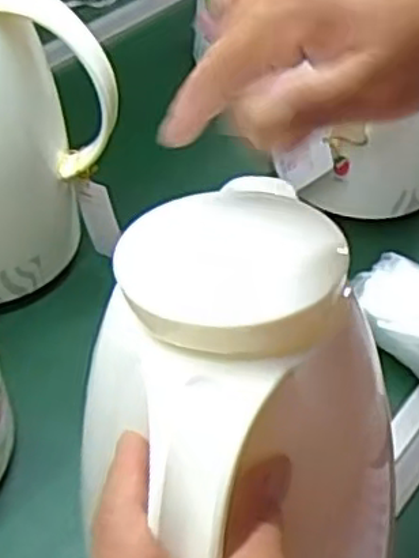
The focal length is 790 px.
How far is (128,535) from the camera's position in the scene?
25.4 cm

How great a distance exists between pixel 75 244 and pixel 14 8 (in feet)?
0.66

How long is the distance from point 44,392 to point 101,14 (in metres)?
0.55

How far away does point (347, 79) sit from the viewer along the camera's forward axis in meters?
0.27

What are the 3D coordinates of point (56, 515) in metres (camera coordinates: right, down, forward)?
(-0.098, 0.152, 0.508)

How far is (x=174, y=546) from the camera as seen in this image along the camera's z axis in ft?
0.84

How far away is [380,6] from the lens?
269mm

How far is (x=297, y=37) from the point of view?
275mm

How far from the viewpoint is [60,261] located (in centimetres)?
62.7

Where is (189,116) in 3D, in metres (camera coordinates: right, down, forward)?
(-0.008, -0.063, 0.307)

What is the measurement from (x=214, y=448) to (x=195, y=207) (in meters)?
0.11

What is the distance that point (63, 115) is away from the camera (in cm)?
59.7

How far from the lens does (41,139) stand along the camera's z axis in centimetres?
59.2

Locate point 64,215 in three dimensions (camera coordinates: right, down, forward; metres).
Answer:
(-0.114, -0.050, 0.623)

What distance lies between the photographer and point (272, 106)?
259mm
